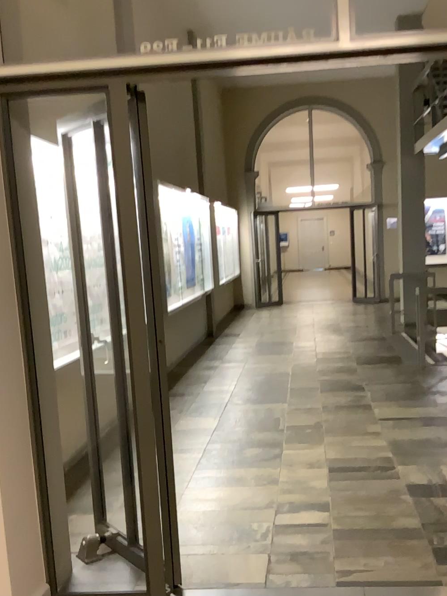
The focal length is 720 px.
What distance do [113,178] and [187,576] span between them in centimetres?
177

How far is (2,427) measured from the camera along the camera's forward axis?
2674 millimetres

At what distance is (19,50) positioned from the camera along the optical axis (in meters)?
2.84

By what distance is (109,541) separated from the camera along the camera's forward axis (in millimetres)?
3492

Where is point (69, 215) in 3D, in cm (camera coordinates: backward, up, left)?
(-343, 39, 72)

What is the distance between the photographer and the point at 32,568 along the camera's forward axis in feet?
9.27

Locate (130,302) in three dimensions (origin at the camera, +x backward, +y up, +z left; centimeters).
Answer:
(-290, -2, 37)

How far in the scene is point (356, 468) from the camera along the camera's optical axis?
176 inches

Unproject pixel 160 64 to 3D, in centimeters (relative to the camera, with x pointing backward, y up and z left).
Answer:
(-270, 86, 23)

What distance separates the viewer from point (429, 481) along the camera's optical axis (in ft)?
13.5

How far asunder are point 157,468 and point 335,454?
2.05 meters

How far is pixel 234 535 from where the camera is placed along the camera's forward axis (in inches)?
142

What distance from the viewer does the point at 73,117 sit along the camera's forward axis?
3547 millimetres

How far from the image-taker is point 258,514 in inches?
152
